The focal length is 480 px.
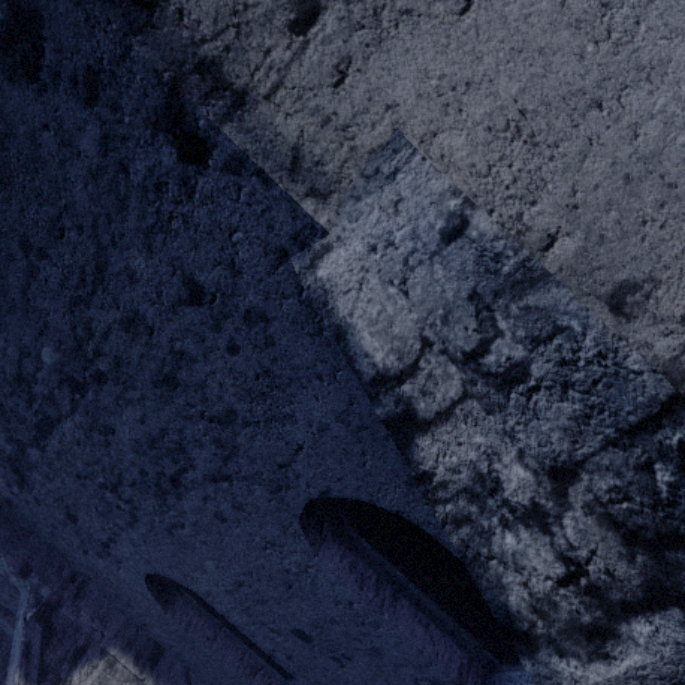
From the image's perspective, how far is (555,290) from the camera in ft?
4.37

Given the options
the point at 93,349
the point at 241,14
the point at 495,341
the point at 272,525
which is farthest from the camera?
the point at 272,525

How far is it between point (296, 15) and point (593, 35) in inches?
47.1

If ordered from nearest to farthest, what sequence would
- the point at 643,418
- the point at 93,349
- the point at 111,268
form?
the point at 643,418
the point at 111,268
the point at 93,349

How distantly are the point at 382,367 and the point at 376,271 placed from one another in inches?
13.8

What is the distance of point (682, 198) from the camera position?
2.05 metres

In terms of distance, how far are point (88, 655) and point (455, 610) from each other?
457 centimetres

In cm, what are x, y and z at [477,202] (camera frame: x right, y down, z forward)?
(55, -58, 197)

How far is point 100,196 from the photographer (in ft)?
7.38

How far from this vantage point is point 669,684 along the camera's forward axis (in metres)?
1.12

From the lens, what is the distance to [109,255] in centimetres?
246

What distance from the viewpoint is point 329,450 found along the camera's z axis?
269 cm

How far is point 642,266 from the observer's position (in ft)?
6.79

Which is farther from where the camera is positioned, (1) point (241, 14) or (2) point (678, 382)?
(2) point (678, 382)

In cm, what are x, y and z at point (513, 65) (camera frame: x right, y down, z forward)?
(69, -112, 192)

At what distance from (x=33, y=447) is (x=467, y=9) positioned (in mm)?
4660

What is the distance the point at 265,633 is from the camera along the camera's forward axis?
4455 mm

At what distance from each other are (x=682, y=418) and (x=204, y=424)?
2.51 metres

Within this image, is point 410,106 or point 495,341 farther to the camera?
point 410,106

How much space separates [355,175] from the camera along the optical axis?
1902 millimetres

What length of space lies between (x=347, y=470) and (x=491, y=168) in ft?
5.62

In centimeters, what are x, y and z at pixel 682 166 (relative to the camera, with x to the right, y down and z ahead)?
(139, -73, 204)

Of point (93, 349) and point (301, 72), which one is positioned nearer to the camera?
point (301, 72)
